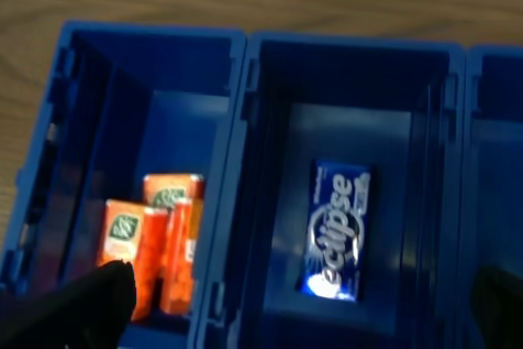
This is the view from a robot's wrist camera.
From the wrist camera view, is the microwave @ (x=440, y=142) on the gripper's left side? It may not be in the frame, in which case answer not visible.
not visible
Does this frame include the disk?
No
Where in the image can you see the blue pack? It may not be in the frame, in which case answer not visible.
(x=335, y=227)
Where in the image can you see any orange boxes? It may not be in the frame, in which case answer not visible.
(x=154, y=241)
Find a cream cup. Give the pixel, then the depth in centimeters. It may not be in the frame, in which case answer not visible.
not visible
